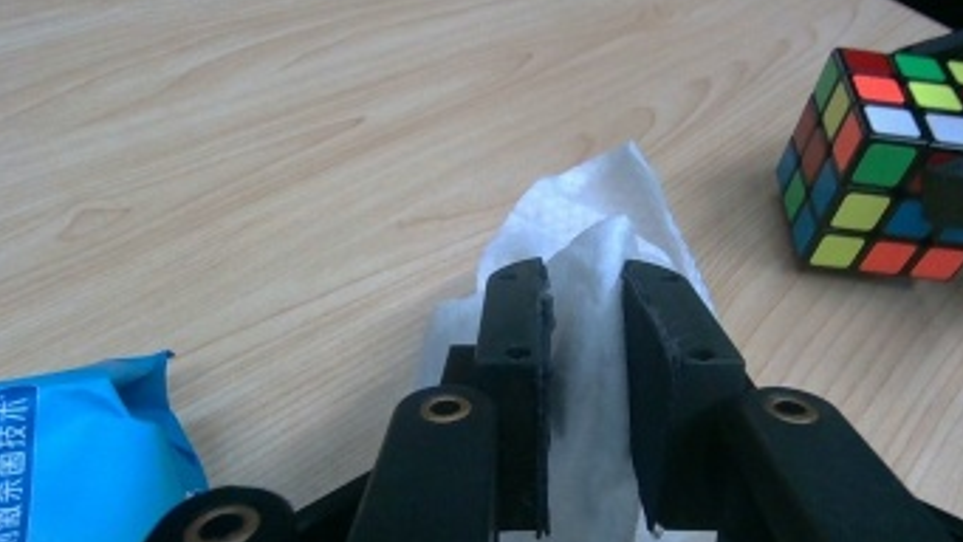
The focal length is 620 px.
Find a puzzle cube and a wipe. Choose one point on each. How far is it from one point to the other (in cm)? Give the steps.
Puzzle cube: at (905, 111), depth ≈ 18.9 cm
Wipe: at (60, 455), depth ≈ 9.3 cm
Gap across the image ≈ 20.6 cm
Depth gap = 18.9 − 9.3 = 9.6 cm
Distance = √(gap across the image² + depth gap²) = √(20.6² + 9.6²) = 22.7 cm
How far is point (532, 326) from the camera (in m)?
0.081
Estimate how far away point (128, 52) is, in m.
0.253
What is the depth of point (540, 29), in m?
0.319
